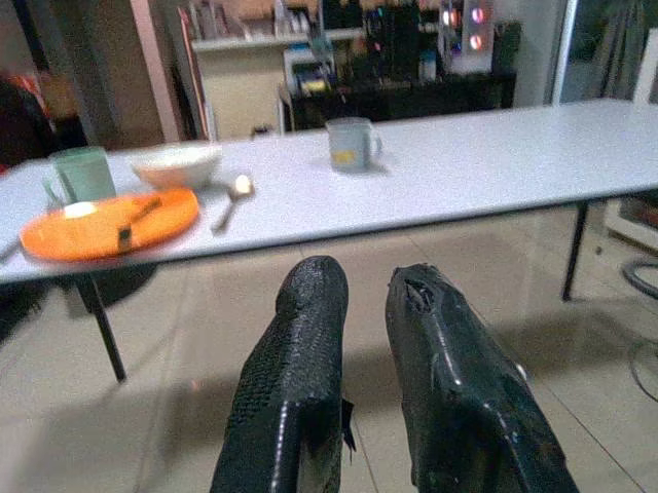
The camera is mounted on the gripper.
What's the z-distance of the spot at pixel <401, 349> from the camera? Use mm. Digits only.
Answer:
83
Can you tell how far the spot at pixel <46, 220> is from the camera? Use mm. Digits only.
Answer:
593
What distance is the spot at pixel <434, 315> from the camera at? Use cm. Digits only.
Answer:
7.2
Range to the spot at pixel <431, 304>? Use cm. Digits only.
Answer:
7.5
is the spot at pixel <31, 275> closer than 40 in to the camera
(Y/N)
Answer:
Y
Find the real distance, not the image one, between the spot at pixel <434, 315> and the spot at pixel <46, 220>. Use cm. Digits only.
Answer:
67.4
